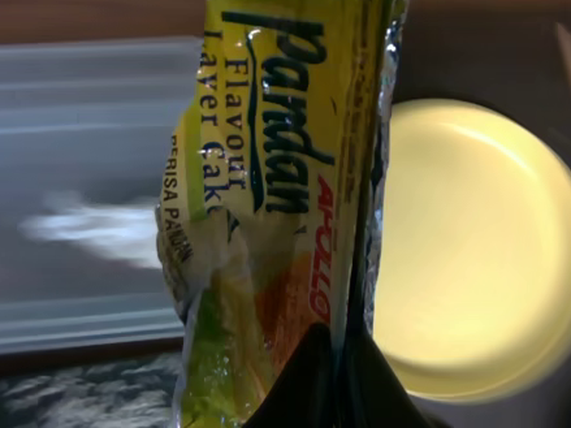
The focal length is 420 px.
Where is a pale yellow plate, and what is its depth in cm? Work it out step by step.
Location: (489, 280)
Edges: (477, 399), (503, 117)
Size in pixels = √((503 − 477)² + (399 − 117)²) = 283 px
Physical size ≈ 18.6 cm
Distance = focal length × physical size ÷ size in pixels = 420 × 18.6 ÷ 283 = 27.6 cm
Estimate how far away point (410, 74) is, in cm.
30.0
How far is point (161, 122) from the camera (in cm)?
28.5
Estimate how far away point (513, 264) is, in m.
0.284
